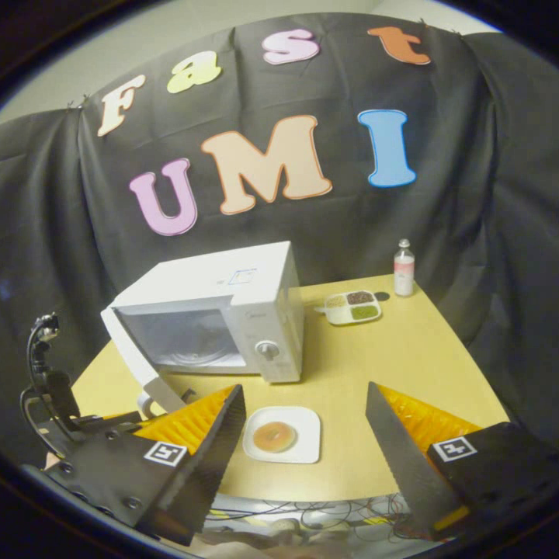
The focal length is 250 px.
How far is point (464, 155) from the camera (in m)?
0.59
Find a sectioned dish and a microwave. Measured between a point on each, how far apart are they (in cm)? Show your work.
Sectioned dish: pixel (353, 307), depth ≈ 70.8 cm
Microwave: pixel (214, 318), depth ≈ 68.7 cm
Gap across the image ≈ 40.7 cm
Depth gap = 70.8 − 68.7 = 2.1 cm
Straight-line distance = √(gap across the image² + depth gap²) = √(40.7² + 2.1²) = 40.8 cm
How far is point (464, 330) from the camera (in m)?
0.89
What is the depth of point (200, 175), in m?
0.67
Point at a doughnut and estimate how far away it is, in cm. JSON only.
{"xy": [281, 435], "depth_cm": 35.9}
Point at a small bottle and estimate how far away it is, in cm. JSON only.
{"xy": [403, 269], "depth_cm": 67.2}
